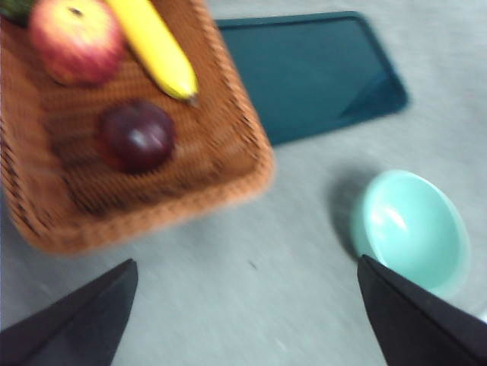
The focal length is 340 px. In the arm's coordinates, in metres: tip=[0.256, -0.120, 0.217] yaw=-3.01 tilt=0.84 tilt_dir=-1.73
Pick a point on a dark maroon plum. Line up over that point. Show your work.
Dark maroon plum: at (135, 135)
Where the gripper would land: (181, 311)
Gap right in the picture ≈ -0.053 m
Gap up in the picture ≈ 0.116 m
Picture right, in the arm's axes = (cos(yaw), sin(yaw)) = (cos(-3.01), sin(-3.01)) = (-0.991, -0.131)
Picture up, in the arm's axes = (-sin(yaw), cos(yaw)) = (0.131, -0.991)
Move = gap right · picture right + gap up · picture up = -0.053 · (-0.991, -0.131) + 0.116 · (0.131, -0.991) = (0.068, -0.108) m
Goal = tip + move = (0.256, -0.120) + (0.068, -0.108) = (0.324, -0.228) m
Distance to move = √(0.068² + (-0.108)²) = 0.128 m
Lined up to begin with (within 0.02 m)? 0.128 ≥ 0.02, so no
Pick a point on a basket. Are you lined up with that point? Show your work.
Basket: at (71, 205)
Where the gripper would land: (181, 311)
Gap right in the picture ≈ -0.096 m
Gap up in the picture ≈ 0.076 m
Picture right, in the arm's axes = (cos(yaw), sin(yaw)) = (cos(-3.01), sin(-3.01)) = (-0.991, -0.131)
Picture up, in the arm's axes = (-sin(yaw), cos(yaw)) = (0.131, -0.991)
Move = gap right · picture right + gap up · picture up = -0.096 · (-0.991, -0.131) + 0.076 · (0.131, -0.991) = (0.105, -0.063) m
Goal = tip + move = (0.256, -0.120) + (0.105, -0.063) = (0.361, -0.183) m
Distance to move = √(0.105² + (-0.063)²) = 0.122 m
Lined up (within 0.02 m)? 0.122 ≥ 0.02, so no
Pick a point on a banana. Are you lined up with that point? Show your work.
Banana: at (151, 40)
Where the gripper would land: (181, 311)
Gap right in the picture ≈ -0.053 m
Gap up in the picture ≈ 0.224 m
Picture right, in the arm's axes = (cos(yaw), sin(yaw)) = (cos(-3.01), sin(-3.01)) = (-0.991, -0.131)
Picture up, in the arm's axes = (-sin(yaw), cos(yaw)) = (0.131, -0.991)
Move = gap right · picture right + gap up · picture up = -0.053 · (-0.991, -0.131) + 0.224 · (0.131, -0.991) = (0.082, -0.215) m
Goal = tip + move = (0.256, -0.120) + (0.082, -0.215) = (0.338, -0.335) m
Distance to move = √(0.082² + (-0.215)²) = 0.230 m
Lined up (within 0.02 m)? 0.230 ≥ 0.02, so no
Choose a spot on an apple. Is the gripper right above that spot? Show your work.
Apple: at (77, 34)
Where the gripper would land: (181, 311)
Gap right in the picture ≈ -0.103 m
Gap up in the picture ≈ 0.186 m
Picture right, in the arm's axes = (cos(yaw), sin(yaw)) = (cos(-3.01), sin(-3.01)) = (-0.991, -0.131)
Picture up, in the arm's axes = (-sin(yaw), cos(yaw)) = (0.131, -0.991)
Move = gap right · picture right + gap up · picture up = -0.103 · (-0.991, -0.131) + 0.186 · (0.131, -0.991) = (0.126, -0.171) m
Goal = tip + move = (0.256, -0.120) + (0.126, -0.171) = (0.382, -0.291) m
Distance to move = √(0.126² + (-0.171)²) = 0.212 m
Lined up (within 0.02 m)? 0.212 ≥ 0.02, so no
